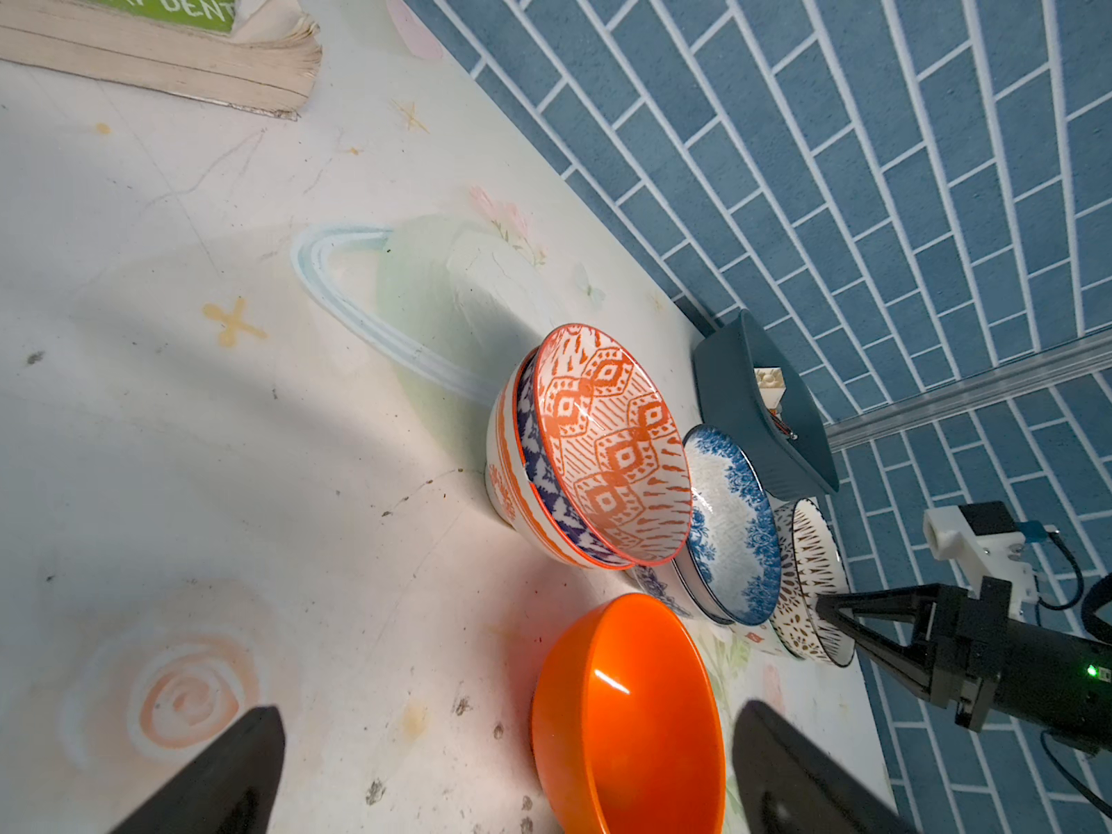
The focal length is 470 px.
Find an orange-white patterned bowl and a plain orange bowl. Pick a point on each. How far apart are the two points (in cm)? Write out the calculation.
Orange-white patterned bowl: pixel (606, 421), depth ≈ 28.0 cm
Plain orange bowl: pixel (625, 719), depth ≈ 25.7 cm
Difference across the image ≈ 15.4 cm
Depth difference = 28.0 - 25.7 = 2.3 cm
Distance = √(difference across the image² + depth difference²) = √(15.4² + 2.3²) = 15.6 cm
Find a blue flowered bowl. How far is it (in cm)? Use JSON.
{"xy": [731, 540], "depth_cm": 32.3}
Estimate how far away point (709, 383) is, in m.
0.546
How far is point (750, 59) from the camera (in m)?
0.415
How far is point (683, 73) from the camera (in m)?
0.428
